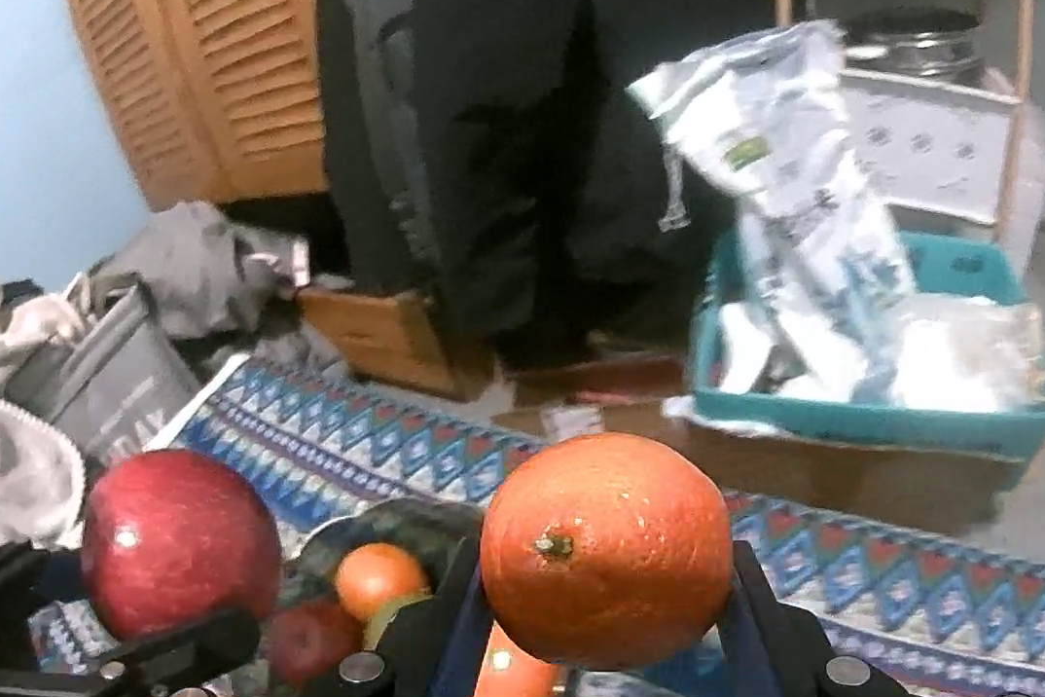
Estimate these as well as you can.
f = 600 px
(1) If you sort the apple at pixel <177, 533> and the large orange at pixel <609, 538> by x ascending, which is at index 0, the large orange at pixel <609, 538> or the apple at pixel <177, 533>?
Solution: the apple
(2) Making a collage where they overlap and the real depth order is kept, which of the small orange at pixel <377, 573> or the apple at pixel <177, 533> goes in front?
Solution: the apple
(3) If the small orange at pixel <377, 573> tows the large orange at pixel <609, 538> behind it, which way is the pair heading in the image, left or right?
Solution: left
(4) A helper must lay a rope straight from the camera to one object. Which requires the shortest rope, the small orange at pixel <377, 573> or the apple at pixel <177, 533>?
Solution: the apple
